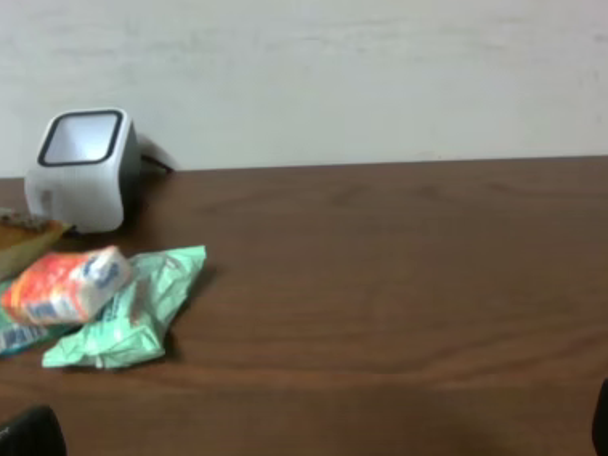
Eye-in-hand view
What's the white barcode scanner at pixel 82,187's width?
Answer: 10.2 centimeters
